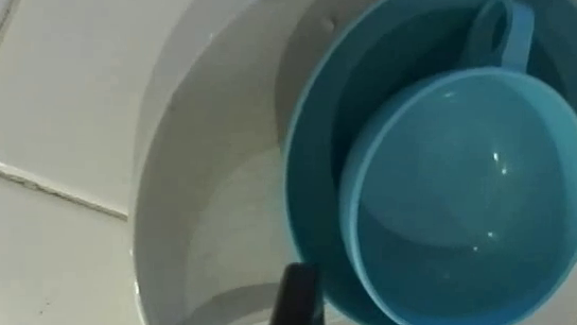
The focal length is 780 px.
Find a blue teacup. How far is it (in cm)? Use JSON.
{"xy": [466, 211], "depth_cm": 32.1}
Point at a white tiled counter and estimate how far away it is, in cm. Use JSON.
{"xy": [4, 313], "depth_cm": 28.6}
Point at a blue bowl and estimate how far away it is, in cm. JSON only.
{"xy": [391, 57], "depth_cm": 28.5}
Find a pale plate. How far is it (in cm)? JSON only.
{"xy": [217, 206], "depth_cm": 29.4}
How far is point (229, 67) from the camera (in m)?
0.27
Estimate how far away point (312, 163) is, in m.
0.28
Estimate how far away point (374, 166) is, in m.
0.30
